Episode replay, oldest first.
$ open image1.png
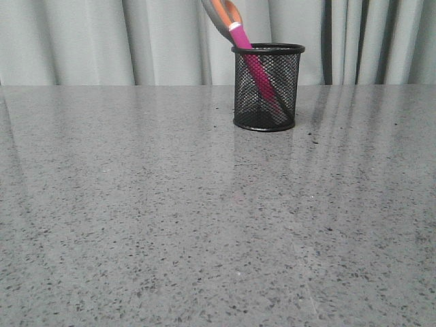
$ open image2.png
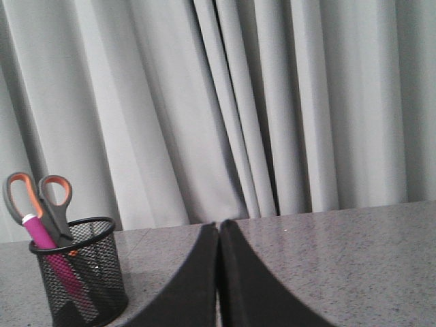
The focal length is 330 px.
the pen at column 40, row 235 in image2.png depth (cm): 36.5
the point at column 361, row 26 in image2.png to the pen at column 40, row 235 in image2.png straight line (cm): 54.5
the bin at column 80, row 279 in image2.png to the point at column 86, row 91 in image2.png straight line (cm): 40.0
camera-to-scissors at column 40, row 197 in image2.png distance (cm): 40.2
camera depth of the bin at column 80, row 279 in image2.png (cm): 34.2
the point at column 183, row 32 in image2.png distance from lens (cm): 57.0
